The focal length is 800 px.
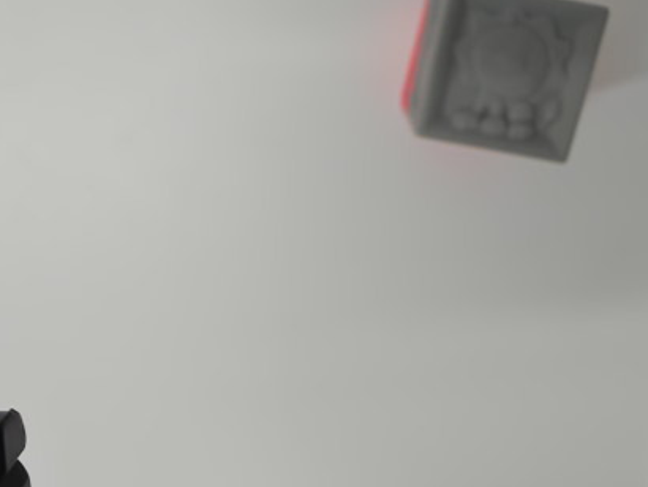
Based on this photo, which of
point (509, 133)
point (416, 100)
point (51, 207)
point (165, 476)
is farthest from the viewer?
point (165, 476)

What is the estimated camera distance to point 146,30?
0.374 m

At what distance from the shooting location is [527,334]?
0.412m

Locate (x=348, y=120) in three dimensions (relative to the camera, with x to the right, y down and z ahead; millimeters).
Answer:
(12, -59, 383)

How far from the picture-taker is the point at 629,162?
38.3cm

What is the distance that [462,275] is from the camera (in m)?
0.404

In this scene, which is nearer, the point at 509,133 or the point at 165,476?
the point at 509,133

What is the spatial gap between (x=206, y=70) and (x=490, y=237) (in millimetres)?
161

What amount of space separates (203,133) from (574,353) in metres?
0.220

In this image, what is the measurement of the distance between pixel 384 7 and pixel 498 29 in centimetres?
11.1

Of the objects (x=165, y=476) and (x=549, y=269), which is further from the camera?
(x=165, y=476)

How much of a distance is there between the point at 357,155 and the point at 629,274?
0.493ft

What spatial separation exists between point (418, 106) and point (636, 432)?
0.243m

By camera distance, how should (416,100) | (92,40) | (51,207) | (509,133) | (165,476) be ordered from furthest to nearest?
(165,476) → (51,207) → (92,40) → (416,100) → (509,133)

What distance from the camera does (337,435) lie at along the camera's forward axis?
433 millimetres

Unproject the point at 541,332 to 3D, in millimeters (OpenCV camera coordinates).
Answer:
(112, 46, 411)

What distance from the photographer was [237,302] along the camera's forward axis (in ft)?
1.352

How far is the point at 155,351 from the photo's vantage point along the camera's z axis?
0.422 meters

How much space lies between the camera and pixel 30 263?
0.410 meters

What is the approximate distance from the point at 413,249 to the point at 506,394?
0.095 m

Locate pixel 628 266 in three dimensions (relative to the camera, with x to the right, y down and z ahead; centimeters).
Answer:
(15.3, 1.2, 39.8)

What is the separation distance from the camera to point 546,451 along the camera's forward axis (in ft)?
1.414
